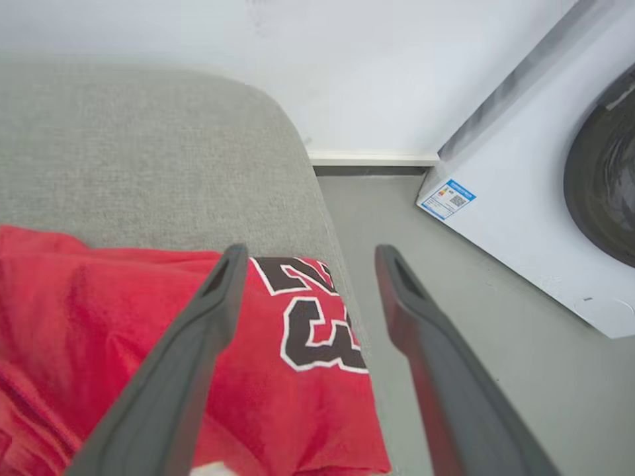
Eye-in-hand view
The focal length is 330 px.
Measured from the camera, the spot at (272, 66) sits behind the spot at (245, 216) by 21.3 cm.
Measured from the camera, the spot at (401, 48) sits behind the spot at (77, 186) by 28.9 cm.
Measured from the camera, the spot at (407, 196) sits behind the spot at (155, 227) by 61.8 cm.
